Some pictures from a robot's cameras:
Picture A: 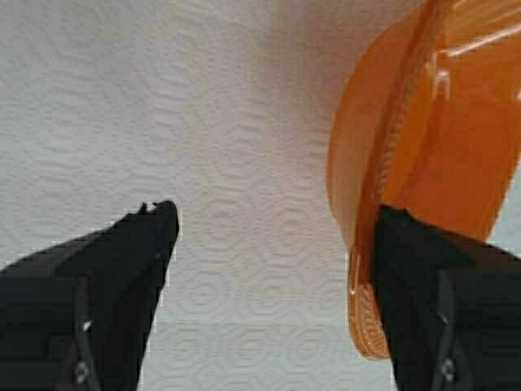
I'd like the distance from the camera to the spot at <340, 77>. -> approximately 0.22 metres
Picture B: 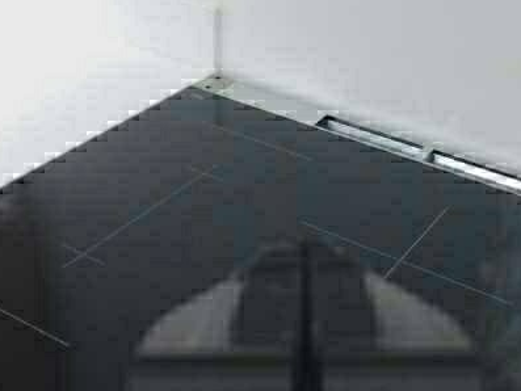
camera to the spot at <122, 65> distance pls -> approximately 1.18 metres
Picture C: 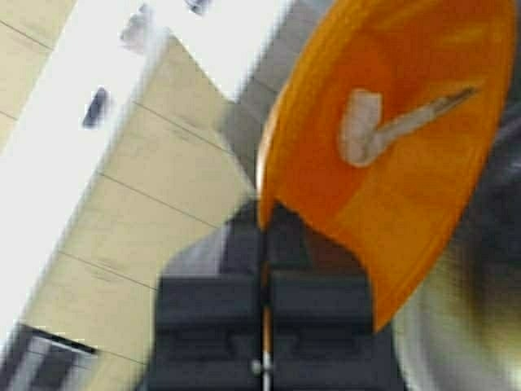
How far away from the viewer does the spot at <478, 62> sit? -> approximately 0.21 metres
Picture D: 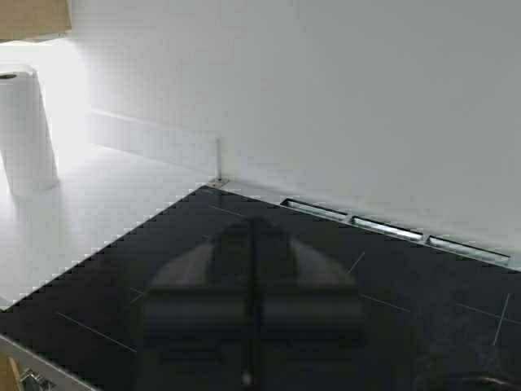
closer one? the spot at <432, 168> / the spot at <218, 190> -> the spot at <432, 168>
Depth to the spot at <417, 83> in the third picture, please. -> approximately 0.21 metres
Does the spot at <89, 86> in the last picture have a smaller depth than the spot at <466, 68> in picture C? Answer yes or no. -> no
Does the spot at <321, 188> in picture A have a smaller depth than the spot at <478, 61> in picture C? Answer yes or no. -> no
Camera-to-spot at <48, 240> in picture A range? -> approximately 0.20 metres
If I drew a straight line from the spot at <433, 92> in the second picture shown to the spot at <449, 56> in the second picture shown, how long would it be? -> approximately 0.05 metres
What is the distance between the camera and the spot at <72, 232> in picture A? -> approximately 0.21 metres
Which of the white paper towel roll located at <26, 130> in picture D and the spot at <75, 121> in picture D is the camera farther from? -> the spot at <75, 121> in picture D
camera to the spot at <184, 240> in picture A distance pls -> approximately 0.23 metres
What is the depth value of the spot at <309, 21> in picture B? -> approximately 1.04 metres
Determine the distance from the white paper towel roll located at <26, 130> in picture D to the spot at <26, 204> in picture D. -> approximately 0.15 metres
